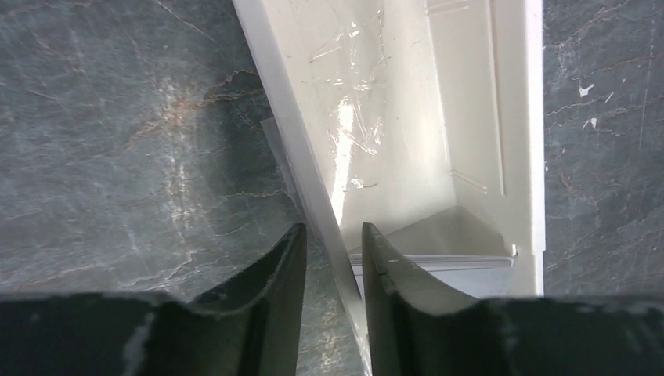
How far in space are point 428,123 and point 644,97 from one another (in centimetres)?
16.5

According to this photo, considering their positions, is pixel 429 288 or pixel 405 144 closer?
pixel 429 288

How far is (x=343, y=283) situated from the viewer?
14.1 centimetres

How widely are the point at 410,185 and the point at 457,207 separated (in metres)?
0.035

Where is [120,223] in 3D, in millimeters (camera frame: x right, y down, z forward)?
(-102, 16, 158)

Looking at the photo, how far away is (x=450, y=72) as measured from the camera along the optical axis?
16.1cm

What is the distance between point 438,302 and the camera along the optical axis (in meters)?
0.067

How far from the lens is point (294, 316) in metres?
0.098

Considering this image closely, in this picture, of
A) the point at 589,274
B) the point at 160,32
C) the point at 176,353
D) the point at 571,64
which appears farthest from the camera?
the point at 589,274

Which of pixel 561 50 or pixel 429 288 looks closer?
pixel 429 288

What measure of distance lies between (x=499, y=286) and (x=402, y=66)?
12.1cm

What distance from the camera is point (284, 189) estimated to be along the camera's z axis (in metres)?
0.175

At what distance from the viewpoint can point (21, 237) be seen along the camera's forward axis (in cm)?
14.8

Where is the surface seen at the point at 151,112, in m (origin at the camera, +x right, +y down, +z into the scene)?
(-0.080, -0.033, 0.145)

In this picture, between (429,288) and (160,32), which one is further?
(160,32)

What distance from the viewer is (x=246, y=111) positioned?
0.156 meters

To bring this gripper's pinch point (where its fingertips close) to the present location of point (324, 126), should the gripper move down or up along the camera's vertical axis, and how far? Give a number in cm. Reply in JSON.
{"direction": "up", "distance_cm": 4.9}

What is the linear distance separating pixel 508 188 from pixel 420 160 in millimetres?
48

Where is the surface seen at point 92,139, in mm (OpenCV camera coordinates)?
(-104, -21, 143)

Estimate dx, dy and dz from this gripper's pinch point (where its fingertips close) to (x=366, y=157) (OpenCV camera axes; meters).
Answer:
(0.017, -0.035, 0.028)

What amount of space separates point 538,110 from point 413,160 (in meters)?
0.068

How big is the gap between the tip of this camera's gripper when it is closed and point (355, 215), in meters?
0.040

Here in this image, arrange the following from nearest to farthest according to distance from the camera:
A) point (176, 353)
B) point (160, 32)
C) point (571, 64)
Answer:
1. point (176, 353)
2. point (160, 32)
3. point (571, 64)

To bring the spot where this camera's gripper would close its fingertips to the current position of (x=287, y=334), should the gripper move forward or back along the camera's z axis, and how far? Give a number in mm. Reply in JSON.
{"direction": "back", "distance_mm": 63}

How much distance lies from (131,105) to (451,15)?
144mm

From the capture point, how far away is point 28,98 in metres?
0.132

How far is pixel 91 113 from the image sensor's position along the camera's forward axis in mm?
139
